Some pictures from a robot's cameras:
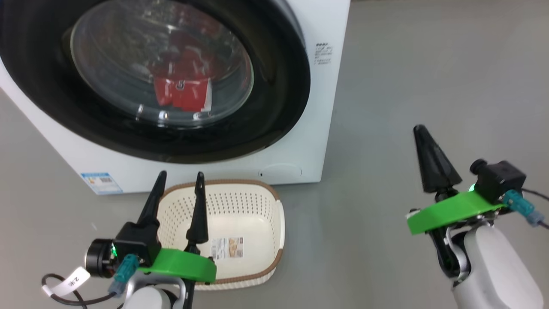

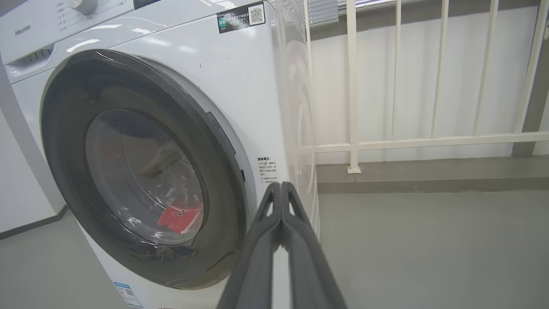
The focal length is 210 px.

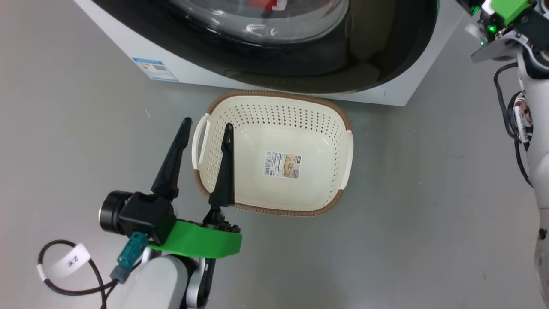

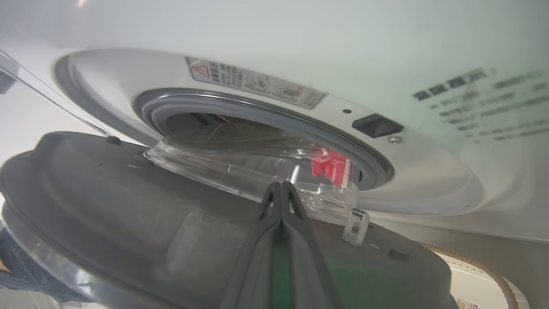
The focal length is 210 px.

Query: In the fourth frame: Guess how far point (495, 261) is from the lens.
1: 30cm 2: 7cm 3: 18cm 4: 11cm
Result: 1
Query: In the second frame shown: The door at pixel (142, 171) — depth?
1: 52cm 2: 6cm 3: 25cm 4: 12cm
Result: 1
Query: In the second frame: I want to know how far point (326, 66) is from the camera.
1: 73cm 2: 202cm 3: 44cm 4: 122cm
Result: 4
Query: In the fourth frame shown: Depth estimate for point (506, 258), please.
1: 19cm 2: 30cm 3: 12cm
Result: 2
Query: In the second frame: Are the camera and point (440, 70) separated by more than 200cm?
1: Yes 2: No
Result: 2
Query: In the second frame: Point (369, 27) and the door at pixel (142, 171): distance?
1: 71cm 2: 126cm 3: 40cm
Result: 2
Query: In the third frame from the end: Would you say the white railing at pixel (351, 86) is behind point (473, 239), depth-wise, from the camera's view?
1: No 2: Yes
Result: 2
